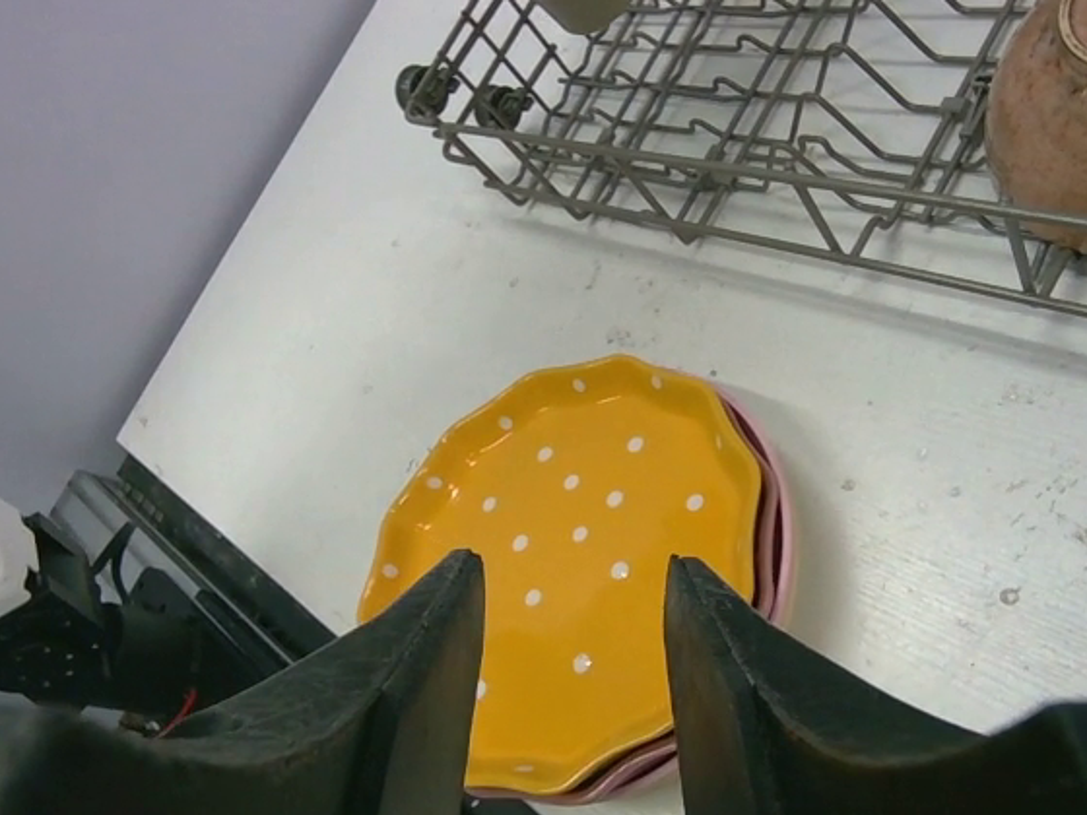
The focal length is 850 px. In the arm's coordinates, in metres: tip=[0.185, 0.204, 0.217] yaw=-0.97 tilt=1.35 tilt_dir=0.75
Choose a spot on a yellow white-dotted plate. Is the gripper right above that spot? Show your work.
Yellow white-dotted plate: at (591, 476)
Spot straight below the gripper: (893, 718)
Error right in the picture ≈ -0.107 m
Error up in the picture ≈ 0.109 m
Picture right, in the arm's axes = (cos(yaw), sin(yaw)) = (cos(-0.97), sin(-0.97)) = (0.565, -0.825)
Picture up, in the arm's axes = (-sin(yaw), cos(yaw)) = (0.825, 0.565)
Move = error right · picture right + error up · picture up = -0.107 · (0.565, -0.825) + 0.109 · (0.825, 0.565) = (0.029, 0.150) m
Target = tip + move = (0.185, 0.204) + (0.029, 0.150) = (0.214, 0.354) m
Length of the move = √(0.029² + 0.150²) = 0.153 m
Lined up (within 0.02 m)? 0.153 ≥ 0.02, so no
